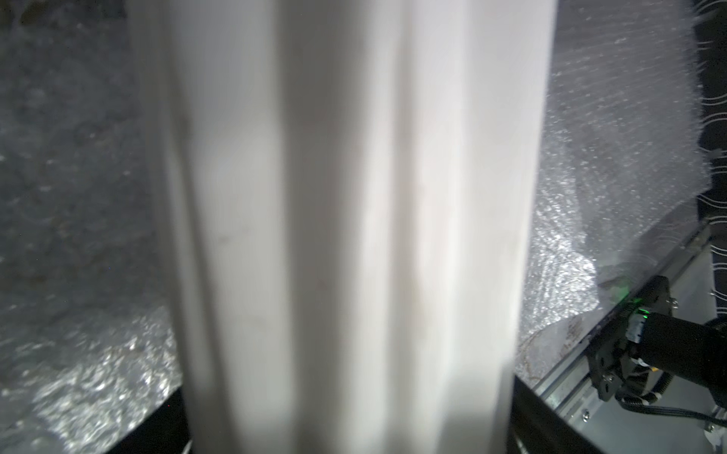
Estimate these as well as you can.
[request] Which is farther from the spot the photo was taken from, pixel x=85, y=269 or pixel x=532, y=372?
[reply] pixel x=532, y=372
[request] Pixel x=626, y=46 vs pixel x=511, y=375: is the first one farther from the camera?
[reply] Yes.
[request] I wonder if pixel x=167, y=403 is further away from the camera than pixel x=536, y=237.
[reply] No.
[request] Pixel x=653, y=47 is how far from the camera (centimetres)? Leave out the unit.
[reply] 34.5
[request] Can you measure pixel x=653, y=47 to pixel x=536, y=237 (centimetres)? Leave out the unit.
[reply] 33.5
